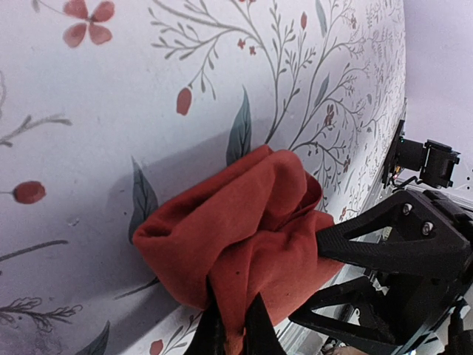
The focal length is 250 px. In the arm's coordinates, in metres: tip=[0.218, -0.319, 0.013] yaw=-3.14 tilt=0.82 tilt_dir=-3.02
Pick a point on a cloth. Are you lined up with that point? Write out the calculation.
Cloth: pixel (240, 229)
Spot straight below the gripper: (209, 283)
Offset right in the image: about 0.003 m
Offset up in the image: about 0.035 m
Image right, in the arm's axes = (cos(yaw), sin(yaw)) = (cos(-3.14), sin(-3.14)) = (-1.000, -0.002)
Image up, in the arm's axes = (-sin(yaw), cos(yaw)) = (0.002, -1.000)
Move = offset right * image right + offset up * image up = 0.003 * (-1.000, -0.002) + 0.035 * (0.002, -1.000) = (-0.003, -0.035) m
Target = tip + move = (0.218, -0.319) + (-0.003, -0.035) = (0.215, -0.354) m
Distance to move = sqrt((-0.003)^2 + (-0.035)^2) = 0.035 m
Lined up (within 0.02 m)? 0.035 >= 0.02, so no
